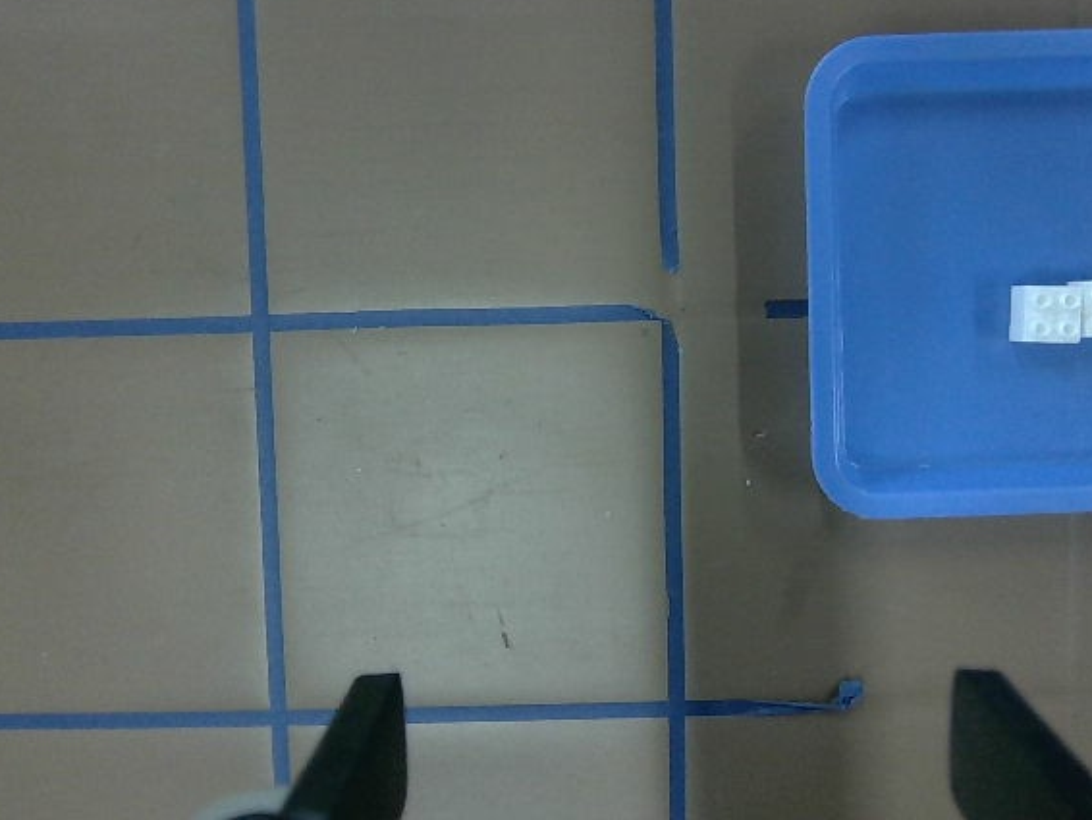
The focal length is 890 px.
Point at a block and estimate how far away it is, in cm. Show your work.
Pixel: (1042, 313)
Edges: (1045, 286), (1045, 342)
Span in pixels = 342 - 286 = 56 px
Real span ≈ 3.2 cm
Distance from the camera = focal length × real span / span in pixels = 890 × 3.2 / 56 = 50.9 cm
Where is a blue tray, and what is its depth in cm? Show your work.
Pixel: (982, 163)
Edges: (1014, 33), (1023, 512)
Span in pixels = √((1023 - 1014)² + (512 - 33)²) = 479 px
Real span ≈ 26.3 cm
Distance from the camera = focal length × real span / span in pixels = 890 × 26.3 / 479 = 48.9 cm
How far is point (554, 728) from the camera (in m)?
0.542
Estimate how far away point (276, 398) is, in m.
0.530
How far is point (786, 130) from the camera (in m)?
0.519
